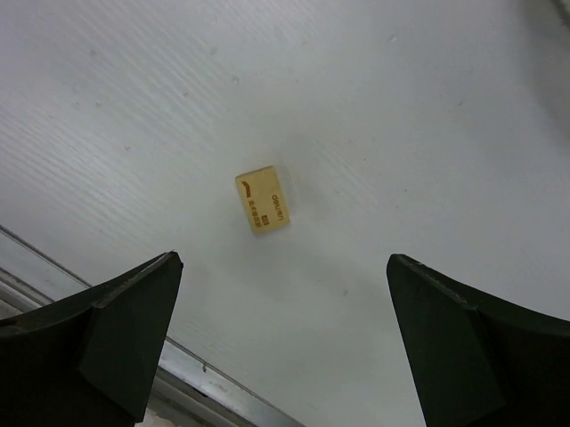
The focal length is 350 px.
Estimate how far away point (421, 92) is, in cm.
19.4
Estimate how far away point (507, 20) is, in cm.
18.8
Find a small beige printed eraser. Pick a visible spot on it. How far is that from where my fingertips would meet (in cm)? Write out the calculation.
Where the fingertips would meet: pixel (282, 261), depth ≈ 14.9 cm
Small beige printed eraser: pixel (258, 186), depth ≈ 18.8 cm
Forward = object depth − fingertip depth = 18.8 − 14.9 = 3.9 cm
Right of the fingertips ≈ -1.2 cm
Down from the fingertips ≈ -3.5 cm
Straight-line distance = √(forward² + right² + down²) = √(3.9² + (-1.2)² + (-3.5)²) = 5.4 cm
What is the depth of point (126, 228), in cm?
19.8
